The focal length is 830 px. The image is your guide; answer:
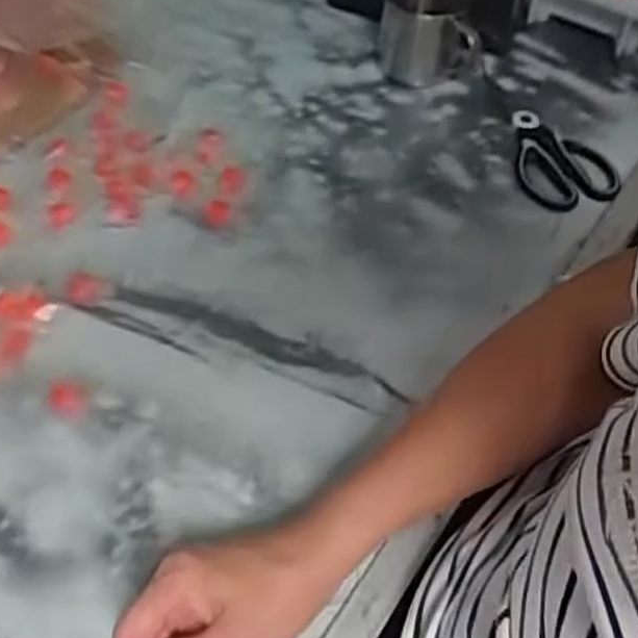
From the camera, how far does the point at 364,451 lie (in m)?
0.529

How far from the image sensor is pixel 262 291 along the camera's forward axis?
633mm

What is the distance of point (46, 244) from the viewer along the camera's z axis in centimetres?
65.3

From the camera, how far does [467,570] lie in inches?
17.17

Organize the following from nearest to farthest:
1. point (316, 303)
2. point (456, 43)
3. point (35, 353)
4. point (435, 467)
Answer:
point (435, 467)
point (35, 353)
point (316, 303)
point (456, 43)

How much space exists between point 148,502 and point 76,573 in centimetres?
5.8

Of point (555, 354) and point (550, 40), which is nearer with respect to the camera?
point (555, 354)

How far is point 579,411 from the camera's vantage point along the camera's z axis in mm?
451

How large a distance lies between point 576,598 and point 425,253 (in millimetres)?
372

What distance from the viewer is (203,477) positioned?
523 mm

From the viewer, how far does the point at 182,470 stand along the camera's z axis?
525 mm

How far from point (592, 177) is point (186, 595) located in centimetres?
51.2

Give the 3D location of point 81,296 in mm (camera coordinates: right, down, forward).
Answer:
(-176, -17, 618)

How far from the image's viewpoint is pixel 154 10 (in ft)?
2.779

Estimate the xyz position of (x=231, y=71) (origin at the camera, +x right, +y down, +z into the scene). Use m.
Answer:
(-0.087, -0.247, 0.830)

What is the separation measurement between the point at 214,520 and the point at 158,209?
28.0 centimetres

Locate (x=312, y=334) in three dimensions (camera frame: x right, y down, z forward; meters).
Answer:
(-0.005, 0.011, 0.603)

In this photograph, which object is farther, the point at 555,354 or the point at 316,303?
the point at 316,303

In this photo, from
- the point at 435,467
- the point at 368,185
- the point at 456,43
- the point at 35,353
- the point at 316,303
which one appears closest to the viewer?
the point at 435,467

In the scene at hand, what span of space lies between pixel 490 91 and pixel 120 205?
0.384 metres

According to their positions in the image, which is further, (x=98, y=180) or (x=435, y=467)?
(x=98, y=180)

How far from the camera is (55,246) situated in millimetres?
653

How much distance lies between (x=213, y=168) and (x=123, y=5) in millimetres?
259
